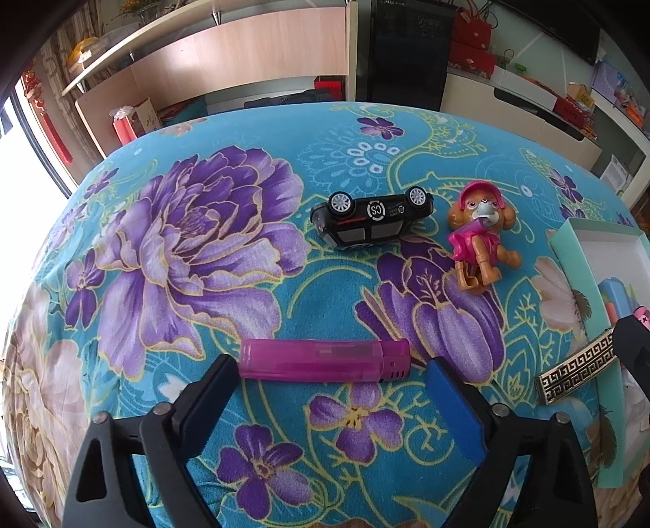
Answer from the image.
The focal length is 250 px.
Operator: Q: distance between the pink lighter at [325, 360] and the black toy car at [372, 219]?
Robot: 7 centimeters
Operator: Can you estimate how wide the pink lighter at [325, 360] actually is?
Robot: 2 centimeters
Operator: For this image, determine the depth of the pink lighter at [325, 360].
Robot: 11 centimeters
Operator: Estimate how far from the lens the black toy car at [372, 219] is.
Robot: 13 centimeters
